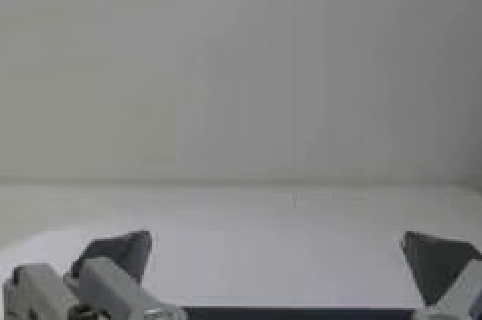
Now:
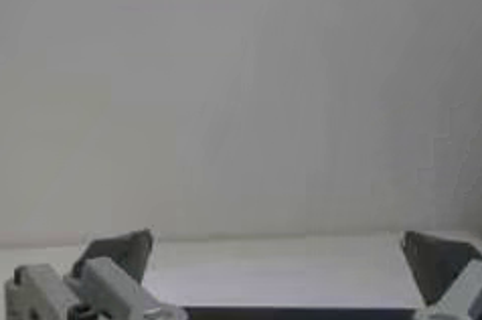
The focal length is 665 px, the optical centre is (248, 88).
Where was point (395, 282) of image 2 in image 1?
[385, 236]
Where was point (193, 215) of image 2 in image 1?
[182, 156]
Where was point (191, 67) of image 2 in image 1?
[184, 1]
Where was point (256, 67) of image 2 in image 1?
[253, 4]
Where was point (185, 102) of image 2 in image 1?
[177, 38]
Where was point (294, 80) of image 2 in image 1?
[294, 18]
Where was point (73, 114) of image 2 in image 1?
[60, 46]
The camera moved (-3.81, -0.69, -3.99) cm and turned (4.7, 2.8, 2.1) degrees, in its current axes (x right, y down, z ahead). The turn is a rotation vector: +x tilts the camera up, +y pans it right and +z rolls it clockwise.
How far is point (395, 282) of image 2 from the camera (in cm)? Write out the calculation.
Same point in image 1: (385, 236)
Lens distortion: small
Without the rotation = (385, 236) rotated by (-4.7, -2.8, -2.1) degrees = (360, 288)
Shift in x = 360 − 395 = -35 px
Pixels from centre = 360 − 248 = 112 px
Depth = (focal length × move right − pixels from centre × move ahead) / shift = (665 × (-3.81) − 112 × (-3.99)) / (-35) = (-2533.65 − (-446.88)) / (-35) = -2086.77 / (-35) = 59.6 cm
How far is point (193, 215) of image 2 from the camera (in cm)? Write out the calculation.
Same point in image 1: (182, 156)
Lens distortion: small
Without the rotation = (182, 156) rotated by (-4.7, -2.8, -2.1) degrees = (152, 215)
Shift in x = 152 − 193 = -41 px
Pixels from centre = 152 − 248 = -96 px
Depth = (focal length × move right − pixels from centre × move ahead) / shift = (665 × (-3.81) − (-96) × (-3.99)) / (-41) = (-2533.65 − 383.04) / (-41) = -2916.69 / (-41) = 71.1 cm
